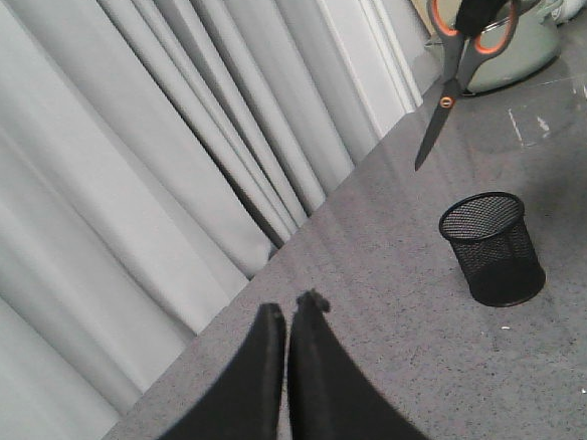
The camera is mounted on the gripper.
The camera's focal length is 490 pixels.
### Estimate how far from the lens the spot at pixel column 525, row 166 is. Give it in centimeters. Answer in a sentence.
Its depth is about 75.6 cm.

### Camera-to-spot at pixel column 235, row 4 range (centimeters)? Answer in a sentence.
That's 88.1 cm.

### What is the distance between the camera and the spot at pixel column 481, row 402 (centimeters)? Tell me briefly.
46.5 cm from the camera.

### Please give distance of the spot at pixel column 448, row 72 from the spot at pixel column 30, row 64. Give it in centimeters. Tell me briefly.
Around 50.2 cm, point to point.

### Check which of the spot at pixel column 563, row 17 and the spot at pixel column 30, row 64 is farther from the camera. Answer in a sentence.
The farther one is the spot at pixel column 563, row 17.

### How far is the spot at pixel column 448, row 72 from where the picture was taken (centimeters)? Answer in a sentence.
I'd estimate 46.0 cm.

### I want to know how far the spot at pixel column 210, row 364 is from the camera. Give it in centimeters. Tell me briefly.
Roughly 70.7 cm from the viewpoint.

